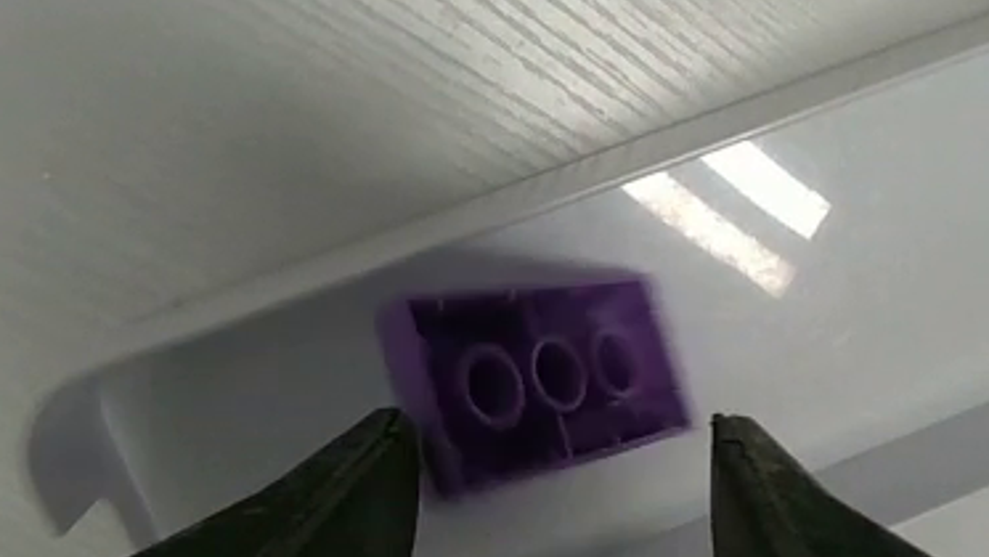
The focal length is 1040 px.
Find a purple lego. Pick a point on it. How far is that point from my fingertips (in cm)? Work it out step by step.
Where the fingertips would meet: at (560, 437), depth: about 14.9 cm
Purple lego: at (521, 383), depth: about 18.0 cm
Ahead = object depth - fingertip depth = 18.0 - 14.9 = 3.1 cm
Right of the fingertips: about -0.8 cm
Down from the fingertips: about -0.6 cm
Distance = sqrt(ahead^2 + right^2 + down^2) = sqrt(3.1^2 + (-0.8)^2 + (-0.6)^2) = 3.3 cm
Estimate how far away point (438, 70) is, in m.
0.194
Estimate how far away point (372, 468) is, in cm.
12.1
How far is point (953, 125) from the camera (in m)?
0.211
